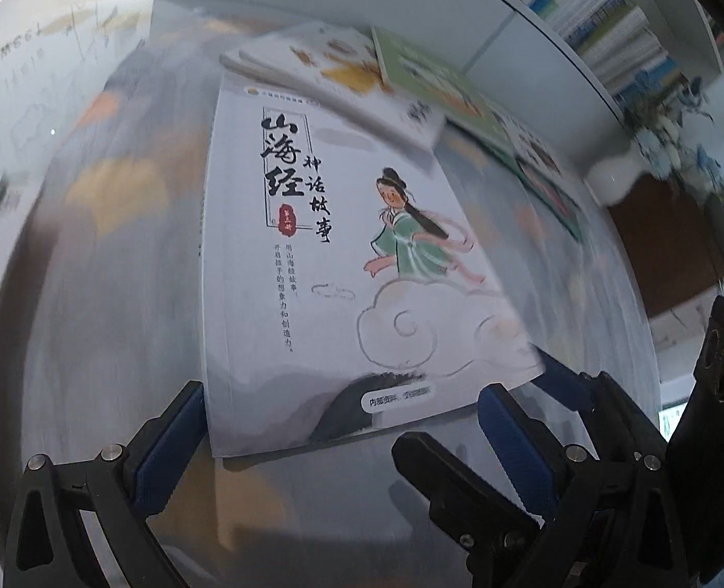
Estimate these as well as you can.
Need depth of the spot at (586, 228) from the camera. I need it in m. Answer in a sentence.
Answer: The spot at (586, 228) has a depth from the camera of 0.388 meters.
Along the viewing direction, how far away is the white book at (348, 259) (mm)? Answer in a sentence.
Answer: Relative to the camera, the white book at (348, 259) sits at a depth of 160 millimeters.
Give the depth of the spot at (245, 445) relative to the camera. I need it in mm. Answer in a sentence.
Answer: From the lens, the spot at (245, 445) is about 105 millimeters away.
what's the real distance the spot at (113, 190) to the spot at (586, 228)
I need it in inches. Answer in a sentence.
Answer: The real-world distance between the spot at (113, 190) and the spot at (586, 228) is approximately 21.5 inches.
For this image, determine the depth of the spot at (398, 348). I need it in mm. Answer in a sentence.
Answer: The spot at (398, 348) appears at a camera distance of 151 millimeters.
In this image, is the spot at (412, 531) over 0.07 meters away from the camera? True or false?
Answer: true
